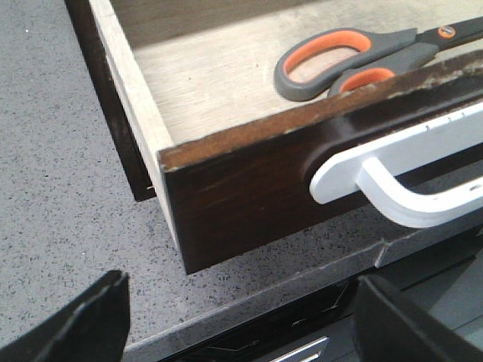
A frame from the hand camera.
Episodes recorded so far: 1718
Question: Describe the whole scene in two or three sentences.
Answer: A dark brown wooden drawer or box with a white handle on its front sits on a speckled grey surface. Inside it, on a pale wooden base, lies a pair of scissors with grey and orange handles. Dark, blurry gripper fingers show at the bottom of the picture.

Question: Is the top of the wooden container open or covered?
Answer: Open at the top

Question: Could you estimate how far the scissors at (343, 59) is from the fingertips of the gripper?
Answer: 210 mm.

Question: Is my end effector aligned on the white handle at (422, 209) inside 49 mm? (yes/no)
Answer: No.

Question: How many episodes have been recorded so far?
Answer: So far, 1718 episodes have been recorded.

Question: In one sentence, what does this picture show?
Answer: It shows a pair of grey and orange scissors inside a dark wooden drawer or box with a white handle, resting on a speckled grey surface.

